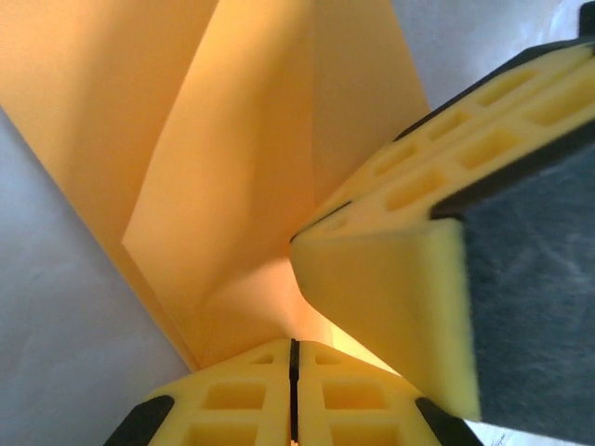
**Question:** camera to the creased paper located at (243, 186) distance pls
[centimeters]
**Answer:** 8.6

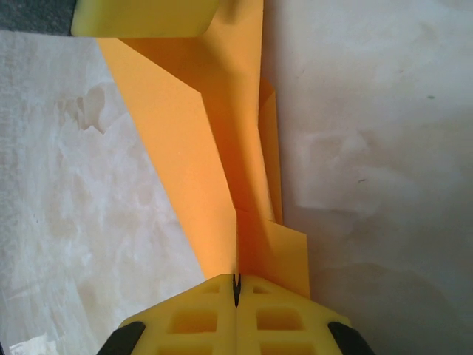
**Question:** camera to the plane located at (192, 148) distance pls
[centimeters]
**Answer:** 10.4

